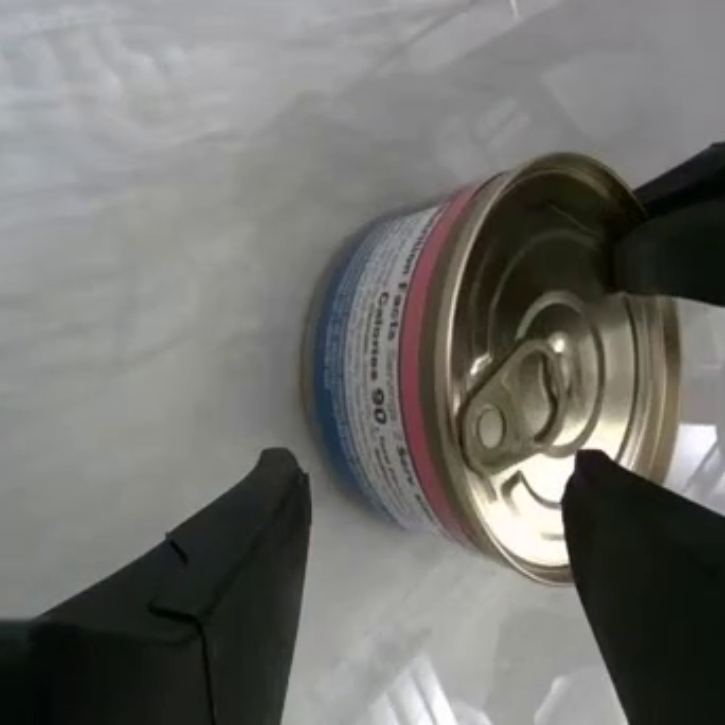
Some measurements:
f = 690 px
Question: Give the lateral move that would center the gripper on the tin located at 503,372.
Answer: About 1.4cm to the right, I think.

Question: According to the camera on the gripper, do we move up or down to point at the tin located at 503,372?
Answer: The gripper should go up.

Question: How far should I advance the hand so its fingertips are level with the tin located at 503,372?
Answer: Still 2.3cm.

